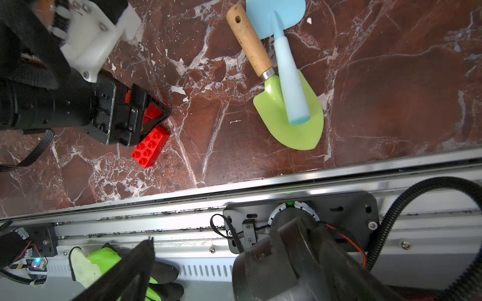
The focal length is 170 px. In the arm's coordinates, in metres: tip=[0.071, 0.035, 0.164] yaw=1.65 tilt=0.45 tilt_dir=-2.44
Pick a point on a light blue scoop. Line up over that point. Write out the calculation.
Light blue scoop: pixel (273, 16)
Where the gripper would land: (262, 176)
Gap right in the image ~ 0.013 m
Gap up in the image ~ 0.198 m
Image right, in the arm's axes = (cos(yaw), sin(yaw)) = (cos(1.65), sin(1.65)) = (-0.079, 0.997)
Image up, in the arm's axes = (-sin(yaw), cos(yaw)) = (-0.997, -0.079)
Move = gap right * image right + gap up * image up = 0.013 * (-0.079, 0.997) + 0.198 * (-0.997, -0.079) = (-0.198, -0.003) m
Goal = tip + move = (0.071, 0.035) + (-0.198, -0.003) = (-0.127, 0.032) m
Length of the move = sqrt((-0.198)**2 + (-0.003)**2) = 0.198 m
Already lined up (within 0.02 m)? 0.198 >= 0.02, so no
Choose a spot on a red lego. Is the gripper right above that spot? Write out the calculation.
Red lego: pixel (146, 153)
Where the gripper would land: (262, 176)
Gap right in the image ~ -0.179 m
Gap up in the image ~ 0.030 m
Image right, in the arm's axes = (cos(yaw), sin(yaw)) = (cos(1.65), sin(1.65)) = (-0.079, 0.997)
Image up, in the arm's axes = (-sin(yaw), cos(yaw)) = (-0.997, -0.079)
Move = gap right * image right + gap up * image up = -0.179 * (-0.079, 0.997) + 0.030 * (-0.997, -0.079) = (-0.016, -0.181) m
Goal = tip + move = (0.071, 0.035) + (-0.016, -0.181) = (0.055, -0.146) m
Length of the move = sqrt((-0.016)**2 + (-0.181)**2) = 0.182 m
Lined up (within 0.02 m)? 0.182 >= 0.02, so no
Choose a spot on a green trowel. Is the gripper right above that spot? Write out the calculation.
Green trowel: pixel (300, 137)
Where the gripper would land: (262, 176)
Gap right in the image ~ 0.048 m
Gap up in the image ~ 0.054 m
Image right, in the arm's axes = (cos(yaw), sin(yaw)) = (cos(1.65), sin(1.65)) = (-0.079, 0.997)
Image up, in the arm's axes = (-sin(yaw), cos(yaw)) = (-0.997, -0.079)
Move = gap right * image right + gap up * image up = 0.048 * (-0.079, 0.997) + 0.054 * (-0.997, -0.079) = (-0.058, 0.044) m
Goal = tip + move = (0.071, 0.035) + (-0.058, 0.044) = (0.013, 0.079) m
Length of the move = sqrt((-0.058)**2 + 0.044**2) = 0.073 m
Lined up (within 0.02 m)? 0.073 >= 0.02, so no
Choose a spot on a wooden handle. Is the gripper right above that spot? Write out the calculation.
Wooden handle: pixel (241, 26)
Where the gripper would land: (262, 176)
Gap right in the image ~ -0.023 m
Gap up in the image ~ 0.178 m
Image right, in the arm's axes = (cos(yaw), sin(yaw)) = (cos(1.65), sin(1.65)) = (-0.079, 0.997)
Image up, in the arm's axes = (-sin(yaw), cos(yaw)) = (-0.997, -0.079)
Move = gap right * image right + gap up * image up = -0.023 * (-0.079, 0.997) + 0.178 * (-0.997, -0.079) = (-0.176, -0.037) m
Goal = tip + move = (0.071, 0.035) + (-0.176, -0.037) = (-0.105, -0.002) m
Length of the move = sqrt((-0.176)**2 + (-0.037)**2) = 0.180 m
Lined up (within 0.02 m)? 0.180 >= 0.02, so no
